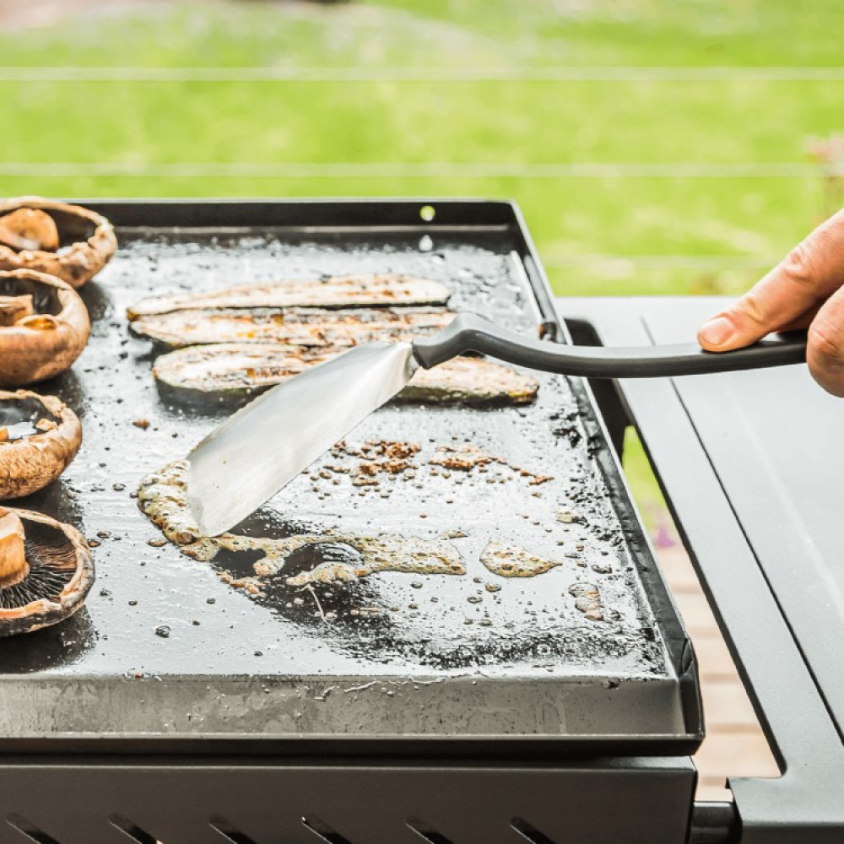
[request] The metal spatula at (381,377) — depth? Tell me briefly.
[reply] Around 31.6 in.
